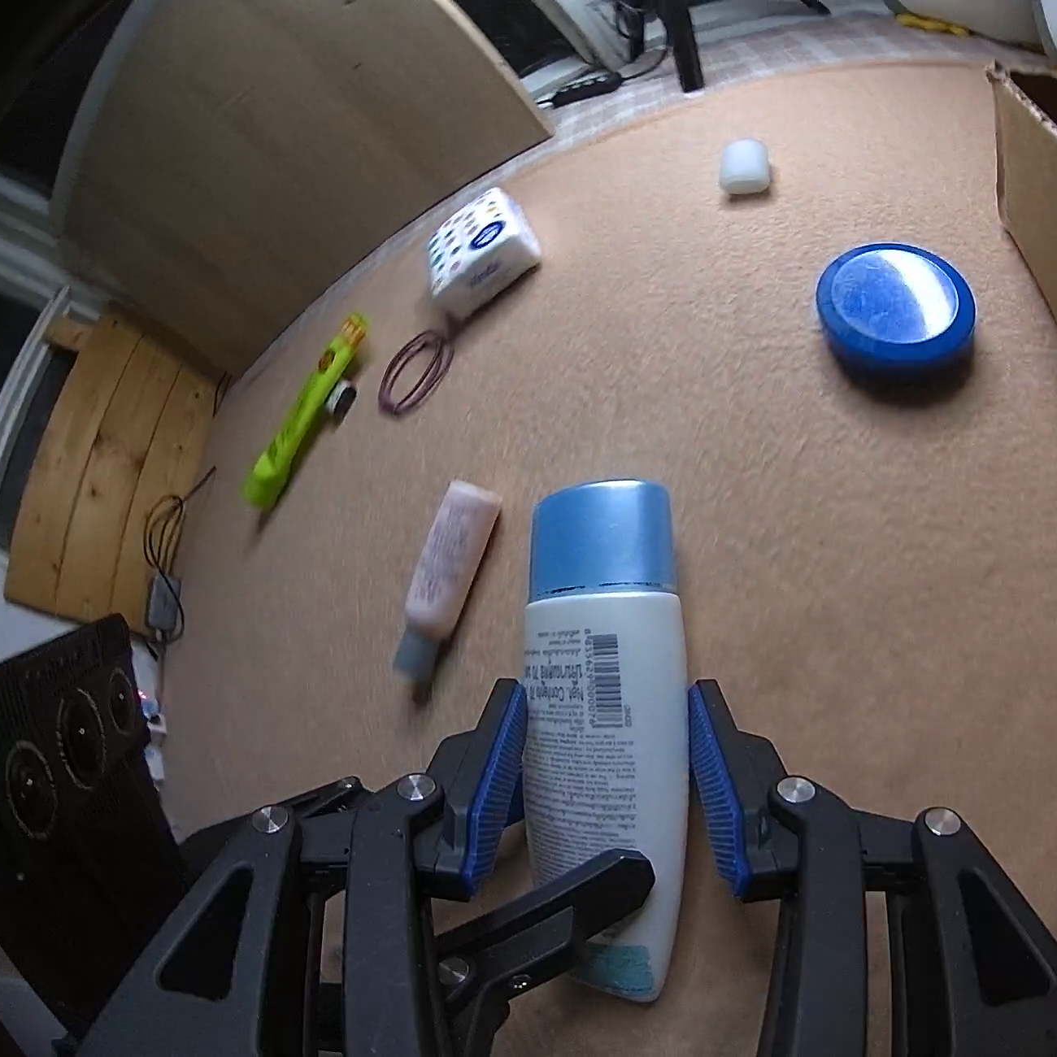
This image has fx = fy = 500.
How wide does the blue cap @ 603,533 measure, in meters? ~0.037 meters
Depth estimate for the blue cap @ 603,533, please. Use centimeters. ~12.0 centimeters
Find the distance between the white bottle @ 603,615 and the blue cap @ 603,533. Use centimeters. ~2.0 centimeters
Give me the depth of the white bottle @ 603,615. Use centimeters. ~11.4 centimeters
